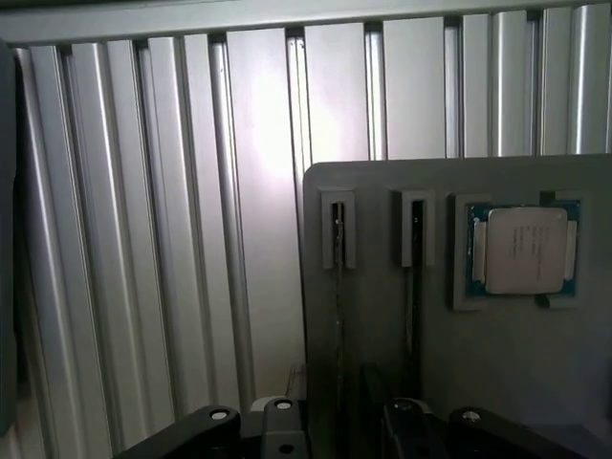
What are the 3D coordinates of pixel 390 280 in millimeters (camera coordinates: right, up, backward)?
(44, -24, -195)

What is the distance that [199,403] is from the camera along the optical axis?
217mm

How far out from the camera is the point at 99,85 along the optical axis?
0.195 meters

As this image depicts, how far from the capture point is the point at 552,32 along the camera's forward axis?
0.186 meters

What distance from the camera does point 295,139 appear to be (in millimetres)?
197

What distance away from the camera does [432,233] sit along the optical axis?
0.562 feet

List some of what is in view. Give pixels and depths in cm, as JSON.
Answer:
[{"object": "processor", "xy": [521, 251], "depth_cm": 17.8}, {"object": "ram", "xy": [337, 316], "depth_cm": 19.7}]

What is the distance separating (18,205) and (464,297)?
242mm

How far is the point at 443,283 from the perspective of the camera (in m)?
0.194

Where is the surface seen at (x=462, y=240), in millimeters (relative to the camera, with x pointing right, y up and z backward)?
(76, -3, -182)

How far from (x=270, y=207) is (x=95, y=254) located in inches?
4.06

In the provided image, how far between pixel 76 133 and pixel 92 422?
0.549 feet

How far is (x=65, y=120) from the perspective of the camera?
198 mm

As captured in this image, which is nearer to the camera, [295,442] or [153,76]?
[295,442]

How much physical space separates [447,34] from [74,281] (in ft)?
0.789

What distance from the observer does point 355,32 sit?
18.8 centimetres

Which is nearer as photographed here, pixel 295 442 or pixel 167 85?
pixel 295 442

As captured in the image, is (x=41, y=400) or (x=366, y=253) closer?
(x=366, y=253)
